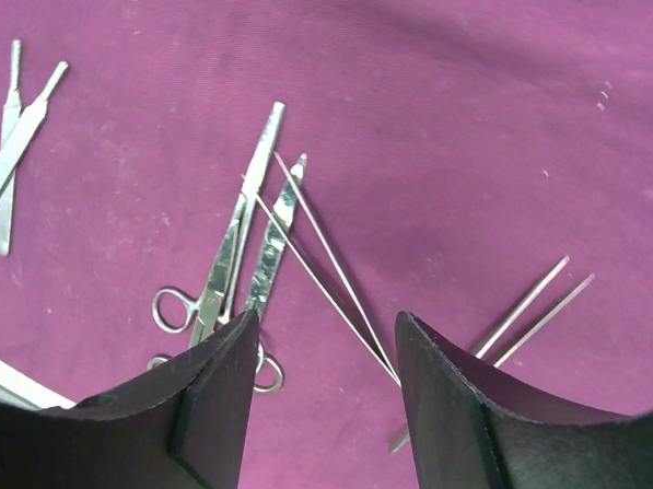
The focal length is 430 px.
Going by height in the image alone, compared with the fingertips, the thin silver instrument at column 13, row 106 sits higher.
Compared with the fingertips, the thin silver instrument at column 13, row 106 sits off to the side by 154 mm left.
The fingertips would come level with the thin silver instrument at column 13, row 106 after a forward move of 112 mm.
